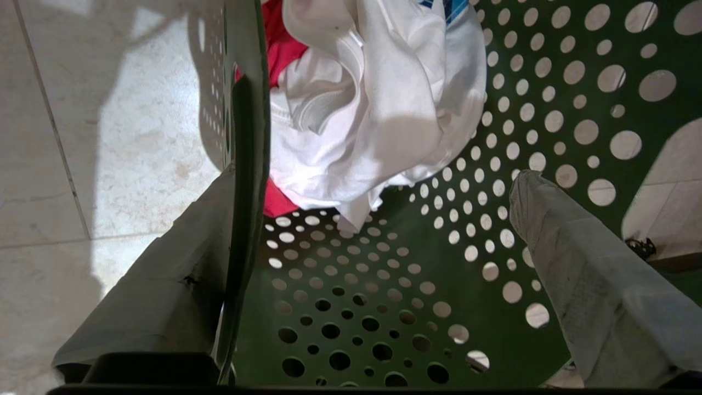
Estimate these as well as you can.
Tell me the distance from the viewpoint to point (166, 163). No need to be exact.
17 in
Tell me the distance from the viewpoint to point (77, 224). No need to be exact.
17 in
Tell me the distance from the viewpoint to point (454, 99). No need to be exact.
13 in
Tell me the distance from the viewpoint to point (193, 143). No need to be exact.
17 in
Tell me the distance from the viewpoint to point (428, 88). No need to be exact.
11 in
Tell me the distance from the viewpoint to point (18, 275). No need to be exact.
17 in
